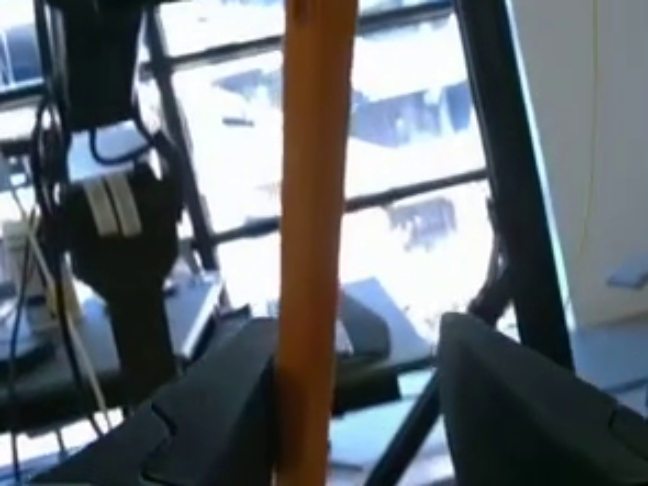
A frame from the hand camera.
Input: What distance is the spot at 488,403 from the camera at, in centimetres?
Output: The camera is 9.5 centimetres from the spot at 488,403.
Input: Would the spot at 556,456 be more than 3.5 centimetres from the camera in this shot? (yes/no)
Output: yes
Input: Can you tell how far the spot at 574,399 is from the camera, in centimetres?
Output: The camera is 7.8 centimetres from the spot at 574,399.
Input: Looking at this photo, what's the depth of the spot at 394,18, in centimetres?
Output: It's 314.9 centimetres away.
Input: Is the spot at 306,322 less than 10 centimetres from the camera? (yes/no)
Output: yes
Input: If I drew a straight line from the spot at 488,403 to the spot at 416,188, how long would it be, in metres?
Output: roughly 3.194 metres
